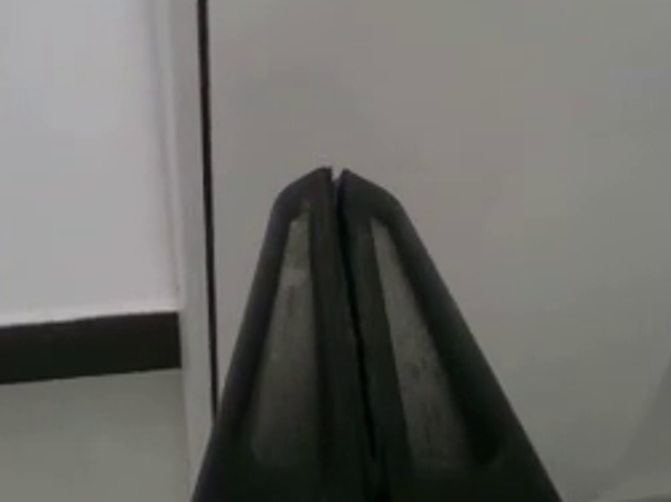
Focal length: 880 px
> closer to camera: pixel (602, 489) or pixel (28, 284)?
Pixel (602, 489).
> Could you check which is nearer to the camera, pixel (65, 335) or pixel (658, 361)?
Pixel (658, 361).
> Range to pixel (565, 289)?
456 millimetres.
